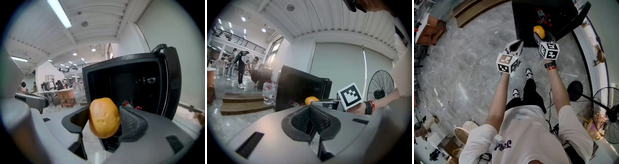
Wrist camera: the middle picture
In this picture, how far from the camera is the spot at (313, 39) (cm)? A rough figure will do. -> 158 cm.
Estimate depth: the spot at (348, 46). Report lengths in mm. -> 1229 mm.
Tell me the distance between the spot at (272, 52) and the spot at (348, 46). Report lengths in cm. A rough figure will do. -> 612 cm.
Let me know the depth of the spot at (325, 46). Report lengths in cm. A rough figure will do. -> 158 cm.
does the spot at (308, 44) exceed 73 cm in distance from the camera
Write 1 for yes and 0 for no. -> 1
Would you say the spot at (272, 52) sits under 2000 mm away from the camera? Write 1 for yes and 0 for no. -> 0
